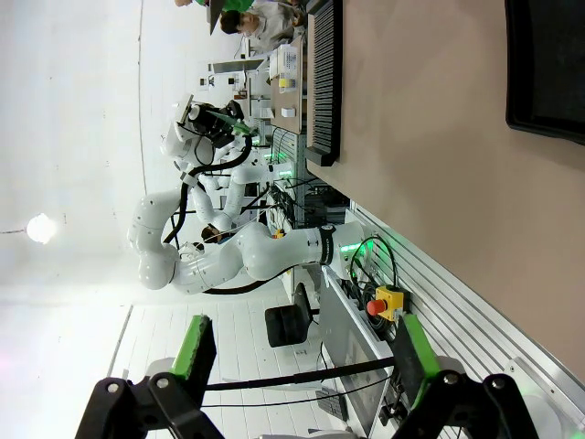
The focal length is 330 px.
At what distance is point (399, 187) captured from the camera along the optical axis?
55.4 centimetres

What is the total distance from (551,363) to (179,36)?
530.9 centimetres

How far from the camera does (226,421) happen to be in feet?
8.177

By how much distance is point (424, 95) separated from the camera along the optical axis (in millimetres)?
449

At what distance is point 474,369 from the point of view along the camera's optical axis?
1.767 ft

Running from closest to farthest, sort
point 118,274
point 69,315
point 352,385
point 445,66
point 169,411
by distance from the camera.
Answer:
point 169,411 → point 445,66 → point 352,385 → point 69,315 → point 118,274

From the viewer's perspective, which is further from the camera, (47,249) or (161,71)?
(47,249)

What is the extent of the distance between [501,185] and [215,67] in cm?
223.4

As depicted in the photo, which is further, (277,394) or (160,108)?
(160,108)

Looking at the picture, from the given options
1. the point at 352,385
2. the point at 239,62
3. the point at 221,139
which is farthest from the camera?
the point at 239,62

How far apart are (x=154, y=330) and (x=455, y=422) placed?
407.3cm

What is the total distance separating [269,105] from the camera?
4035mm

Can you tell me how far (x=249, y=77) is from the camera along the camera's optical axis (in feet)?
12.301

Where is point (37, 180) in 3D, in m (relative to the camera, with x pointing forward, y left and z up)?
(4.317, 4.348, 0.778)

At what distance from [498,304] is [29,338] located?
449.0 centimetres

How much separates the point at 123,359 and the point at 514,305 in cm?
366.9

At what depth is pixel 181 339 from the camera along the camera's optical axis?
348.9 centimetres

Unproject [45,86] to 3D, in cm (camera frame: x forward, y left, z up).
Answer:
(379.7, 395.2, 222.6)

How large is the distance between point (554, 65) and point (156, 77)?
5.164m

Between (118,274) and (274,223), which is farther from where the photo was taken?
(118,274)

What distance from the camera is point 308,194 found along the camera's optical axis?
2.272 metres

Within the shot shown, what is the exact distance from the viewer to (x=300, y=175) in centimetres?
210.3

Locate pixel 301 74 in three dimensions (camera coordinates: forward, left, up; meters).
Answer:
(1.766, -0.041, 0.879)
